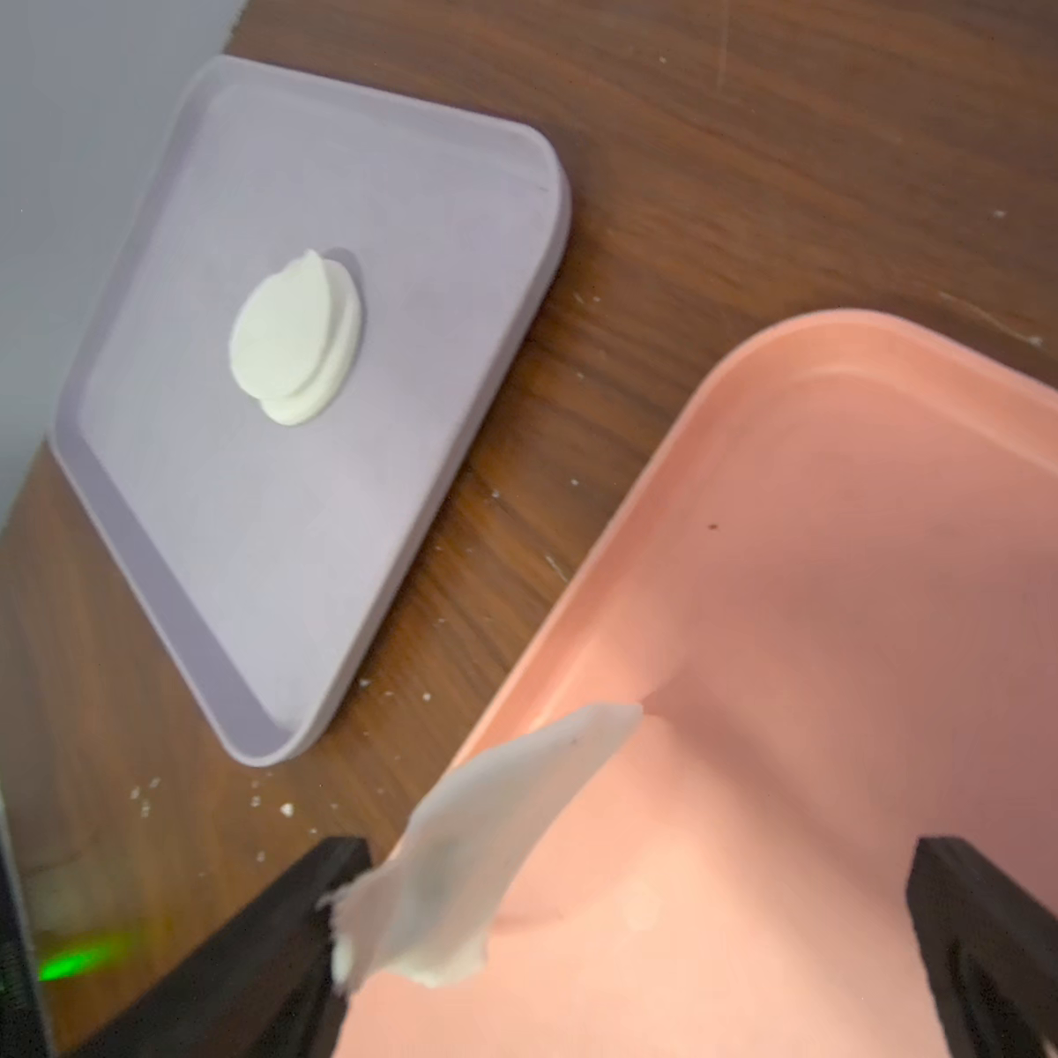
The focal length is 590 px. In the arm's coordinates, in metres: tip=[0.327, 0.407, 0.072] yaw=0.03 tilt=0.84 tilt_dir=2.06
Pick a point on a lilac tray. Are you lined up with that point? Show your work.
Lilac tray: at (259, 523)
Spot straight below the gripper: (713, 826)
Error right in the picture ~ -0.193 m
Error up in the picture ~ 0.095 m
Picture right, in the arm's axes = (cos(yaw), sin(yaw)) = (cos(0.03), sin(0.03)) = (1.000, 0.030)
Picture up, in the arm's axes = (-sin(yaw), cos(yaw)) = (-0.030, 1.000)
Move = error right * picture right + error up * picture up = -0.193 * (1.000, 0.030) + 0.095 * (-0.030, 1.000) = (-0.196, 0.089) m
New position = tip + move = (0.327, 0.407) + (-0.196, 0.089) = (0.131, 0.496) m
Length of the move = sqrt((-0.196)**2 + 0.089**2) = 0.215 m
Lined up (within 0.02 m)? 0.215 >= 0.02, so no
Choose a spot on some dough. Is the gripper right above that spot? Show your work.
Dough: at (294, 339)
Spot straight below the gripper: (713, 826)
Error right in the picture ~ -0.172 m
Error up in the picture ~ 0.165 m
Picture right, in the arm's axes = (cos(yaw), sin(yaw)) = (cos(0.03), sin(0.03)) = (1.000, 0.030)
Picture up, in the arm's axes = (-sin(yaw), cos(yaw)) = (-0.030, 1.000)
Move = error right * picture right + error up * picture up = -0.172 * (1.000, 0.030) + 0.165 * (-0.030, 1.000) = (-0.177, 0.160) m
New position = tip + move = (0.327, 0.407) + (-0.177, 0.160) = (0.150, 0.567) m
Length of the move = sqrt((-0.177)**2 + 0.160**2) = 0.239 m
Lined up (within 0.02 m)? 0.239 >= 0.02, so no
